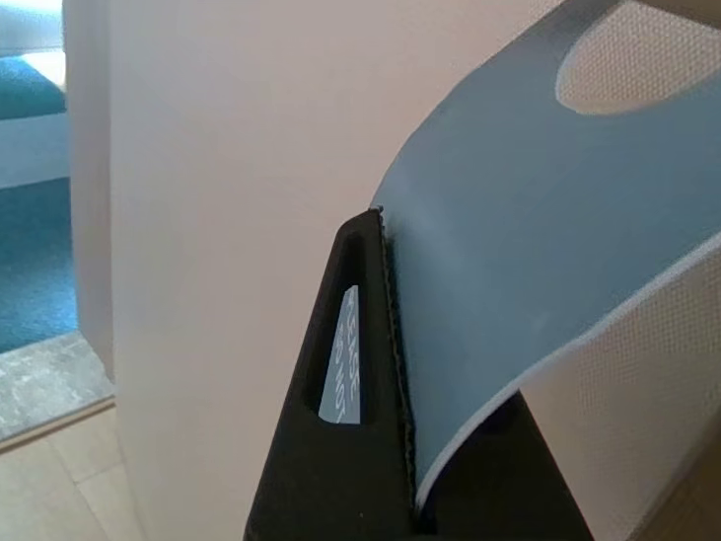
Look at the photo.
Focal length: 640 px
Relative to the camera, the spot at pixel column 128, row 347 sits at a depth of 94.8 cm.
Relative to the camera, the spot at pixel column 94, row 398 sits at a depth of 124.2 cm.
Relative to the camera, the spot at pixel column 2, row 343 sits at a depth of 132.6 cm.
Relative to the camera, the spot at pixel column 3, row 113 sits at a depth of 220.9 cm.
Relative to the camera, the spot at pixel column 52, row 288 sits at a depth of 150.5 cm.
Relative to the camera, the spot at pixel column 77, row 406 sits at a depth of 122.0 cm.
